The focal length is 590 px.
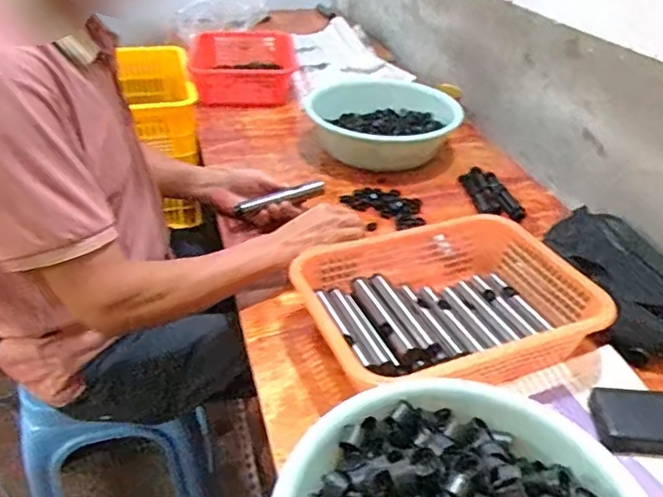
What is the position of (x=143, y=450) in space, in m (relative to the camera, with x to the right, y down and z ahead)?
(-0.406, 0.436, 1.277)

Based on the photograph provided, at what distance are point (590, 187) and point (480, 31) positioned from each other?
45.8 centimetres

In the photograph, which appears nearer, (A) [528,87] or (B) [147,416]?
(B) [147,416]

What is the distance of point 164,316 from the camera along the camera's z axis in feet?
2.419

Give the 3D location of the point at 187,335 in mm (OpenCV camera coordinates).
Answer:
(-210, 128, 865)

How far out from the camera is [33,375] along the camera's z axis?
0.824 m

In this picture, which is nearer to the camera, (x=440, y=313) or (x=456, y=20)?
(x=440, y=313)

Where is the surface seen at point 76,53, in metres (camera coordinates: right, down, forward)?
(-0.291, -0.223, 0.676)

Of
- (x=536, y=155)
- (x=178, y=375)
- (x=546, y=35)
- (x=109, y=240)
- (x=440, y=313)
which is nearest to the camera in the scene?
(x=109, y=240)

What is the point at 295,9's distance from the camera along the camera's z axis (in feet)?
6.832

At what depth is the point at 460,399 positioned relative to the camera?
0.572 meters

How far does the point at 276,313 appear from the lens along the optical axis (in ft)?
2.598

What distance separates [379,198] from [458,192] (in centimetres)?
14.6

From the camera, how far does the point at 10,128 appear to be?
593mm

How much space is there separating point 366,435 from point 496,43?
0.951m

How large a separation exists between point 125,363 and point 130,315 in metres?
0.167

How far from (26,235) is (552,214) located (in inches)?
32.37

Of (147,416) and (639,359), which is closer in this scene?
(639,359)

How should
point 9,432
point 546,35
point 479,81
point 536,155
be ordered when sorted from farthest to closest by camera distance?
point 9,432 → point 479,81 → point 536,155 → point 546,35

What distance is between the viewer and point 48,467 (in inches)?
39.92

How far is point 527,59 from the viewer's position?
1.118 metres

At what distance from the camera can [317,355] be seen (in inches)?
28.90

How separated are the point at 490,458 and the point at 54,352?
23.82 inches
